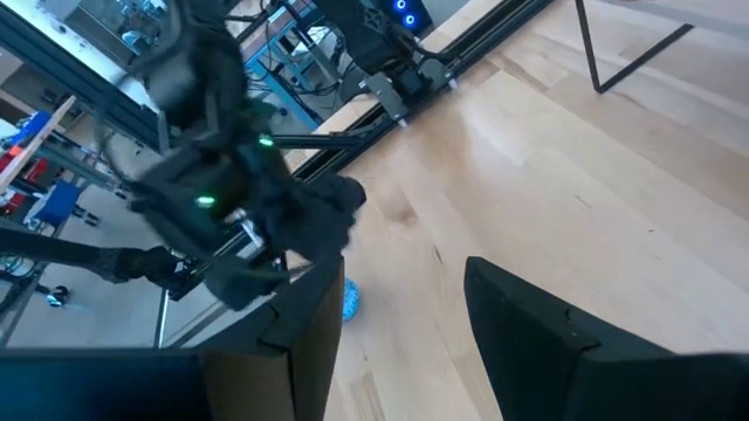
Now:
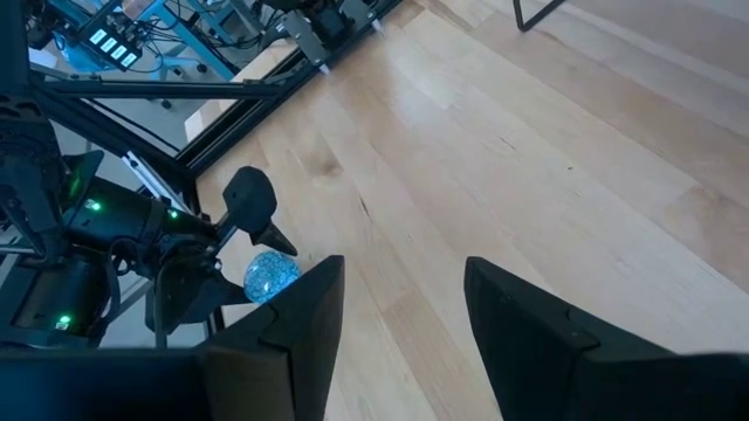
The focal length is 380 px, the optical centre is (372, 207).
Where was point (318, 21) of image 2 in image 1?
[399, 81]
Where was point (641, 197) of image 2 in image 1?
[733, 265]
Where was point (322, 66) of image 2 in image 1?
[400, 120]
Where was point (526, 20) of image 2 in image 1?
[602, 82]
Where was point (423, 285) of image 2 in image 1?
hidden
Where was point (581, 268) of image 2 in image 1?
[664, 335]
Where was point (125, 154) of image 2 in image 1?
hidden
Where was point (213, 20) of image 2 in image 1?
[296, 69]
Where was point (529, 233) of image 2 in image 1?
[607, 294]
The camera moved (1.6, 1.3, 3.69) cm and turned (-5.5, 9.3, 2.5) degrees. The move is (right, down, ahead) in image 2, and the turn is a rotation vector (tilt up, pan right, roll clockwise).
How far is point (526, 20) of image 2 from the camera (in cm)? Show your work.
Same point in image 1: (602, 82)
Lens distortion: small
With the camera's turn undone = (602, 82) rotated by (5.5, -9.3, -2.5) degrees = (525, 44)
Parallax in y = 44 - 20 = 24 px
Pixels from centre = 44 - 207 = -163 px
Depth = (focal length * move down - pixels from centre * move ahead) / parallax = (380 * 1.3 - (-163) * 3.69) / 24 = (494 - (-601.47)) / 24 = 1095.47 / 24 = 45.6 cm
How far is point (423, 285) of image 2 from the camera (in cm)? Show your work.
Same point in image 1: hidden, so can't triangulate
Depth by eye ≈ 37.0 cm
